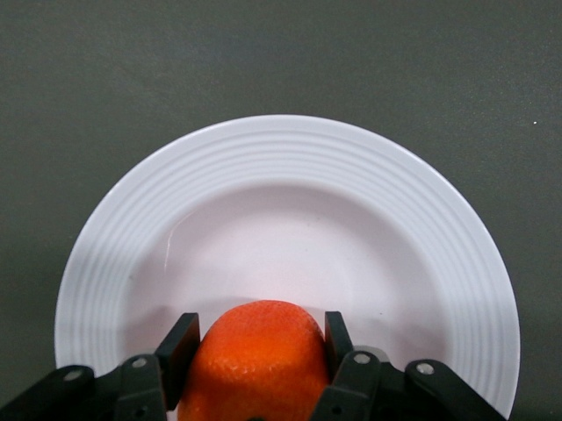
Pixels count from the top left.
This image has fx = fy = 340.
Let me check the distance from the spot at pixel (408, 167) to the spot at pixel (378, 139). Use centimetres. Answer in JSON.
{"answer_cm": 1.9}
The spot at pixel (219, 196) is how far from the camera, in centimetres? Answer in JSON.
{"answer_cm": 16.8}
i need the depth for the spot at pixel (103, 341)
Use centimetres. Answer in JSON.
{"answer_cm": 17.3}
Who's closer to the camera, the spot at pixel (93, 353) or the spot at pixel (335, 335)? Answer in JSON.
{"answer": "spot at pixel (335, 335)"}
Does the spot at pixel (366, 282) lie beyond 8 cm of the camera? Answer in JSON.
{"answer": true}
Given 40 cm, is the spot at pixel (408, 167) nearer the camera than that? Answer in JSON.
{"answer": true}
